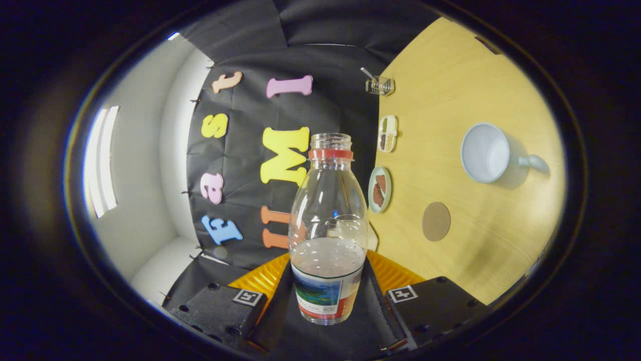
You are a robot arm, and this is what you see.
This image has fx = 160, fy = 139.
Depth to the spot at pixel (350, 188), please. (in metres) About 0.10 m.
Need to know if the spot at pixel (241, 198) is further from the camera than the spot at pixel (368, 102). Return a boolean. True
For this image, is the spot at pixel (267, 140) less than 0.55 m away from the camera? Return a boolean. False
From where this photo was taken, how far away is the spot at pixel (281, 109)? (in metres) About 0.74 m.
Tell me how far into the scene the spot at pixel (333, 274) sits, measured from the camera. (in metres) About 0.09 m.
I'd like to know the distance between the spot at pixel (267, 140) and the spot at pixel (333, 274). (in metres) About 0.81 m.
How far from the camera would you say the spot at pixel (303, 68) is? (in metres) About 0.68 m.
